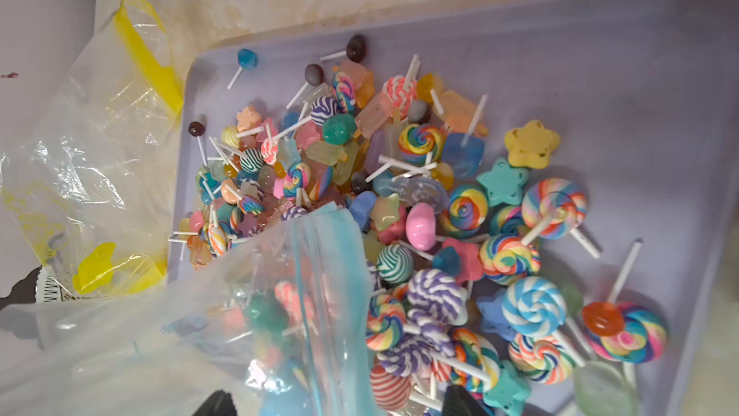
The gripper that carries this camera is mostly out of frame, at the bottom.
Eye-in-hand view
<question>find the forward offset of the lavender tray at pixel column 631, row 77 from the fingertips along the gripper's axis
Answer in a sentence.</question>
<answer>I'd say 0.097 meters.</answer>
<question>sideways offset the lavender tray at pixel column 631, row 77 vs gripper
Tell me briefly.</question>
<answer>0.133 meters to the right, approximately.</answer>
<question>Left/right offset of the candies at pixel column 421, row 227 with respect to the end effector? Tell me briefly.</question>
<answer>0.041 meters to the right, more or less.</answer>
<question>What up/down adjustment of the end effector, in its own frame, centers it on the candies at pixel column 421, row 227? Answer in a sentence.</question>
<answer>Shift 0.016 meters up to line up.</answer>
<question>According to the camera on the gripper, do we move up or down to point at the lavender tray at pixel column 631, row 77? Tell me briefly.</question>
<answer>Up, in its own frame.</answer>
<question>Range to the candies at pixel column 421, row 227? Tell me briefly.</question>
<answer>Approximately 0.164 meters.</answer>
